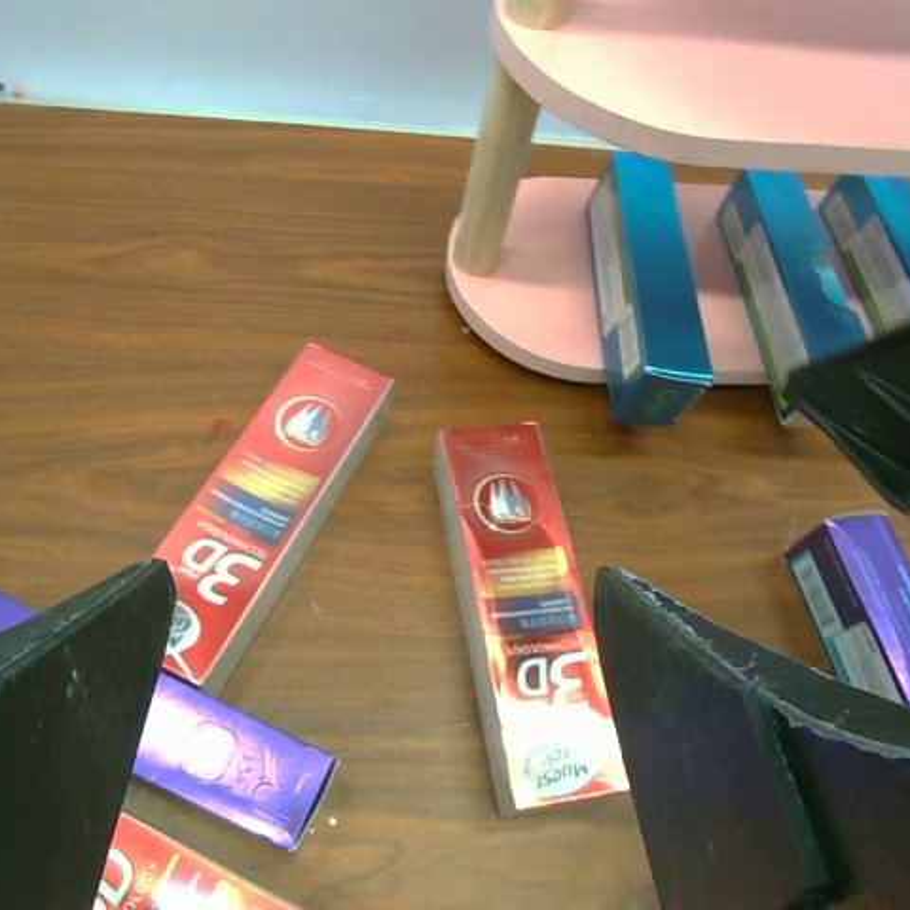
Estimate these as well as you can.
Hit the blue toothpaste carton at pixel (656, 351) sideways toward the nearest side edge of the frame. Which way is that, right or left? Answer: right
To centre the purple carton at pixel (888, 643) in view, should the wrist camera pan right or left? Answer: right
